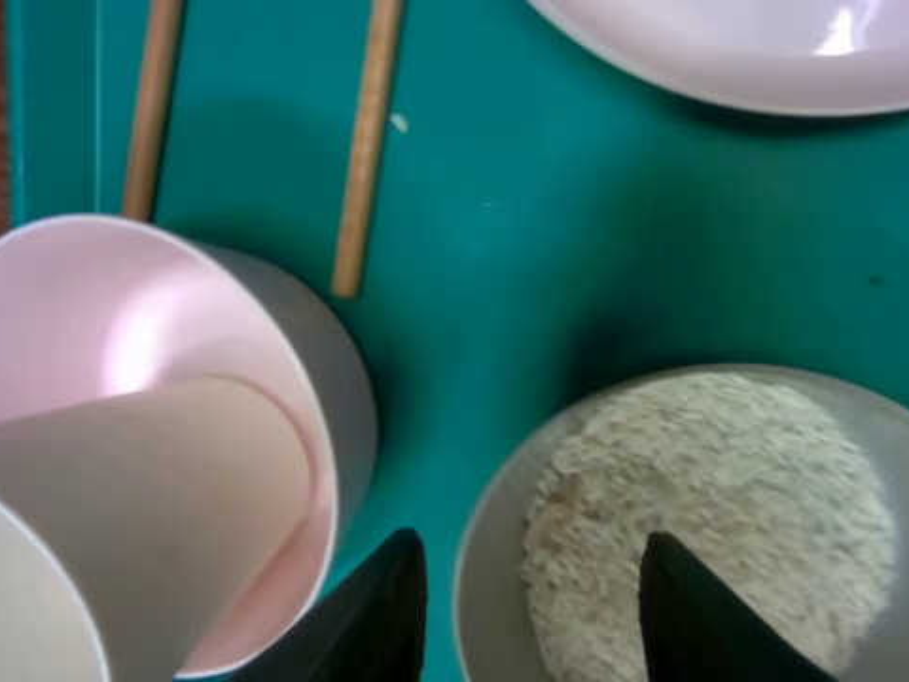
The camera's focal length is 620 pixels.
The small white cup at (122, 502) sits 0.09 m from the gripper's fingertips.
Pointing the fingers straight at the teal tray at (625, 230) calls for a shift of 0.02 m right and 0.03 m up.
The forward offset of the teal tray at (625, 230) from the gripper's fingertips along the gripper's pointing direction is 0.09 m.
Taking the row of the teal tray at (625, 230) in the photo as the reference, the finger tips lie below it.
